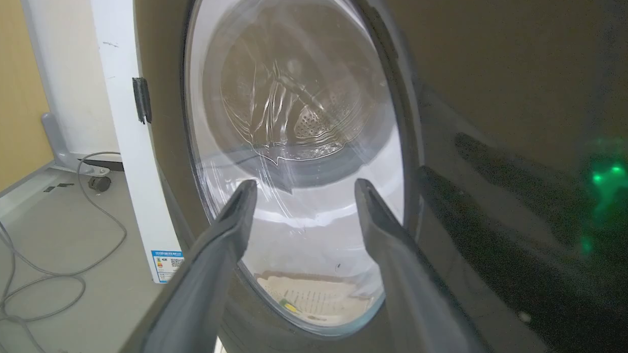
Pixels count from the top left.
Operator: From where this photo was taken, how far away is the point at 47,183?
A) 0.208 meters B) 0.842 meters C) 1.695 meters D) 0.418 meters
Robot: B
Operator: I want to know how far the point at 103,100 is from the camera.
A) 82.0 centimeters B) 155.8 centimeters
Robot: A
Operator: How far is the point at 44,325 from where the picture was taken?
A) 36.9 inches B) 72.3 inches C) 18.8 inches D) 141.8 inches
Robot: C
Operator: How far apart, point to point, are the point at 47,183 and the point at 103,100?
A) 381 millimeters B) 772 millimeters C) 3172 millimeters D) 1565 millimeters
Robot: A
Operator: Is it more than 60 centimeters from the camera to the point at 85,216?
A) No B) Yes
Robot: B
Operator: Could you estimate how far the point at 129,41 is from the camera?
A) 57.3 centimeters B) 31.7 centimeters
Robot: B
